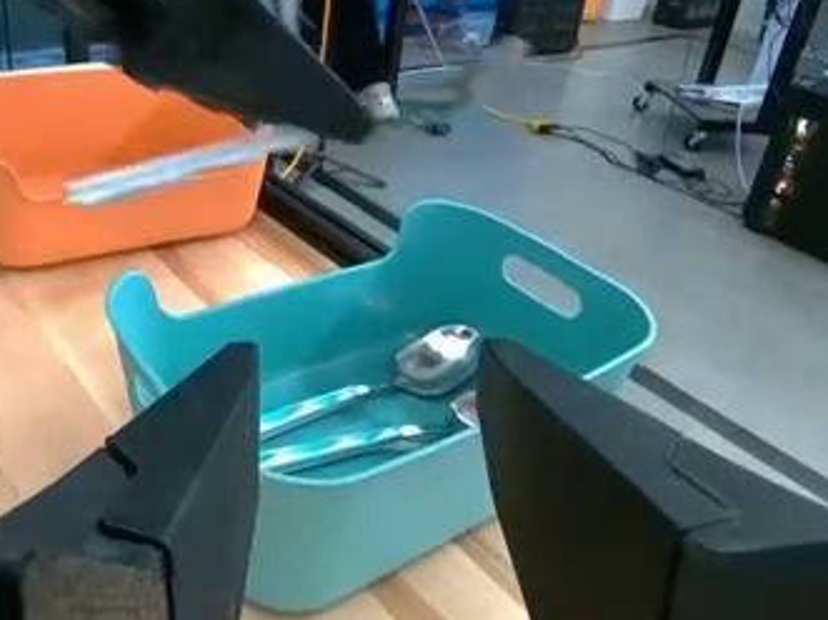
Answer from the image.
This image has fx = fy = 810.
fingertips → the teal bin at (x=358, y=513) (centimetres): 17
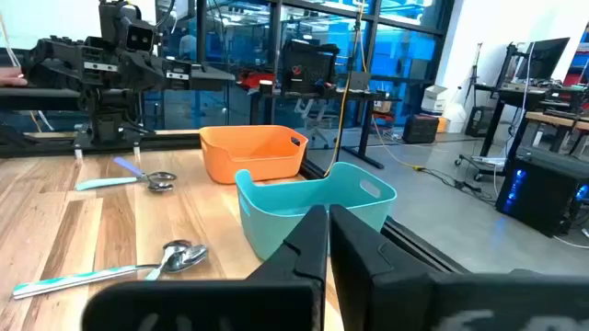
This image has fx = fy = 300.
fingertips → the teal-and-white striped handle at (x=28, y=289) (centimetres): 34
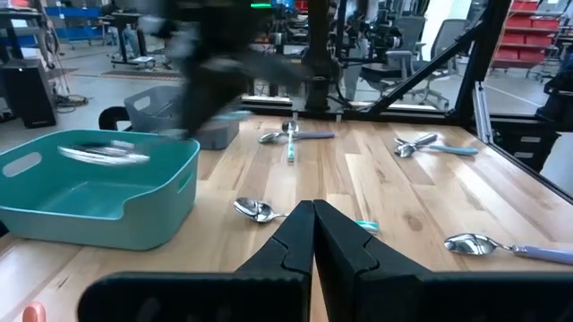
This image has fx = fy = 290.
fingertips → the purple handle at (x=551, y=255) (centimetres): 36
